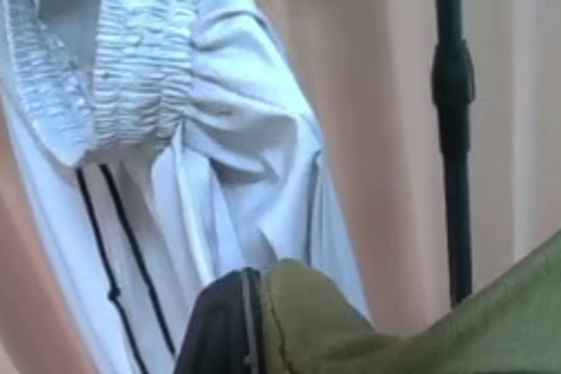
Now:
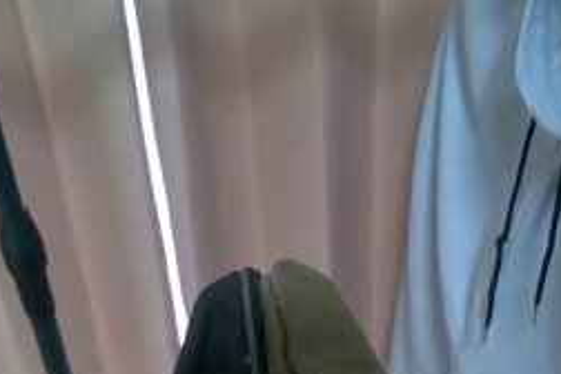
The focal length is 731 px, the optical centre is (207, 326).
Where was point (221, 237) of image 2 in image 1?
out of view
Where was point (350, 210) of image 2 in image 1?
[4, 301]
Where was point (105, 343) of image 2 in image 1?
out of view
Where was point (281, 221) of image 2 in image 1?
out of view
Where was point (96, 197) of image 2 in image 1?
out of view
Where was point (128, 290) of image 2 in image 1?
out of view
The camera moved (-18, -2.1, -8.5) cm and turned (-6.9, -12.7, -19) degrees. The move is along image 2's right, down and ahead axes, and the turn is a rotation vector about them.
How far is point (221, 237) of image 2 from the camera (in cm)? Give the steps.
Match in image 1: out of view, so can't triangulate
Depth by eye ≈ 88.4 cm
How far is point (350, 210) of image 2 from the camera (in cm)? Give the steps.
Match in image 1: (4, 301)
Lens distortion: small
With the camera's turn undone = (4, 301) rotated by (6.9, 12.7, 19) degrees = (200, 178)
Disparity in x = 200 - 350 = -150 px
Pixels from centre = 200 - 207 = -7 px
Depth = (focal length · move right - pixels from centre · move ahead) / disparity = (731 · (-18) - (-7) · (-8.5)) / (-150) = (-13158 - 59.5) / (-150) = -13217.5 / (-150) = 88.1 cm
